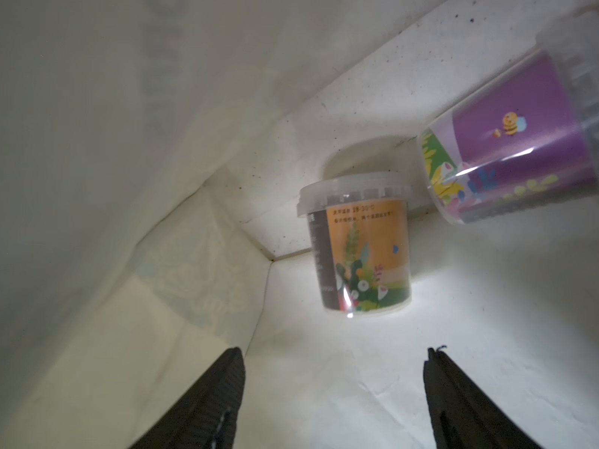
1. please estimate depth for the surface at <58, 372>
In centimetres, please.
approximately 12.5 cm
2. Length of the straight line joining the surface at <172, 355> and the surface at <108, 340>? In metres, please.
approximately 0.037 m
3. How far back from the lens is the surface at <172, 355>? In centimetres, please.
approximately 16.5 cm
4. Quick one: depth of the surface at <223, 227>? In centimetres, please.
approximately 22.2 cm
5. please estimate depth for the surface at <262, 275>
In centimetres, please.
approximately 24.2 cm
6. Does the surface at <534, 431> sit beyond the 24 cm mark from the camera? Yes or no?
no
